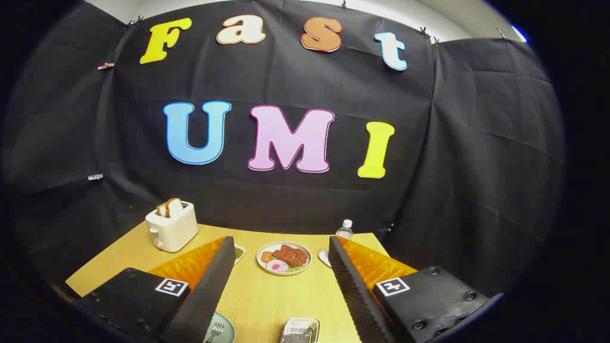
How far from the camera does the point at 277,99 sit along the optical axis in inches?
30.51

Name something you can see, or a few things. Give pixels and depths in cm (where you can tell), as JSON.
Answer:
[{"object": "food plate", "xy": [285, 257], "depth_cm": 63.6}, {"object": "wire cutlery holder", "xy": [300, 333]}, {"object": "bottle", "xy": [344, 229], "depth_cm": 60.7}, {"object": "fork", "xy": [214, 332]}, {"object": "toaster", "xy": [171, 225], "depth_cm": 55.4}, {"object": "yellow wood-look table", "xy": [263, 298], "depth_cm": 44.5}]

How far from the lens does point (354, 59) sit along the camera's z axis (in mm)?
771

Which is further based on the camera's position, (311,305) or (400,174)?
(400,174)

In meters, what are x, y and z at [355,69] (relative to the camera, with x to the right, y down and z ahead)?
(0.251, -0.543, 0.786)

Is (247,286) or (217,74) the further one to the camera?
(217,74)

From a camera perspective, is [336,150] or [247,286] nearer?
[247,286]

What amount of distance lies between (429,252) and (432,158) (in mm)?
589

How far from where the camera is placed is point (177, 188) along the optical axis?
815mm

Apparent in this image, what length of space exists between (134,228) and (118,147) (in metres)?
0.516

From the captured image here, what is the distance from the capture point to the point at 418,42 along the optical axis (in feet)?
2.501

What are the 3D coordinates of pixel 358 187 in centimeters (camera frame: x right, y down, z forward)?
(26.4, 9.4, 93.8)

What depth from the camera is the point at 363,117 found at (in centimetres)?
84.9

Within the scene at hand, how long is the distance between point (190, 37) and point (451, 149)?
147.5cm

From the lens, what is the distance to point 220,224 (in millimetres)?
892

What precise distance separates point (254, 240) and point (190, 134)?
0.614m

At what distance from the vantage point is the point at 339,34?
2.378 ft

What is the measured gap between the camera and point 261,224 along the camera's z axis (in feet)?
3.013
